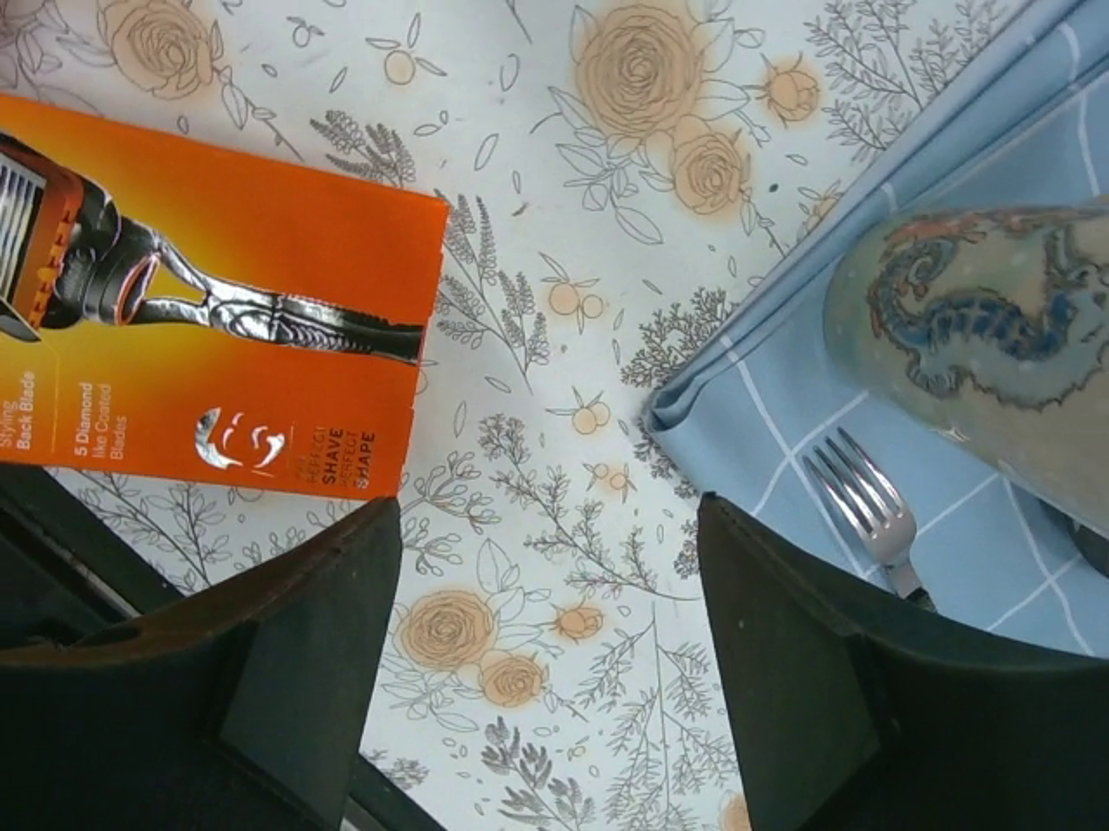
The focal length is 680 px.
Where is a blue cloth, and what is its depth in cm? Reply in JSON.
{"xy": [1014, 134], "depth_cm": 25.5}
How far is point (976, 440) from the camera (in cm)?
19.9
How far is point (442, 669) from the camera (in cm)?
28.5
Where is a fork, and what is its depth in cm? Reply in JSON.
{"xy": [863, 497], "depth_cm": 29.1}
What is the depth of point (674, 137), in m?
0.231
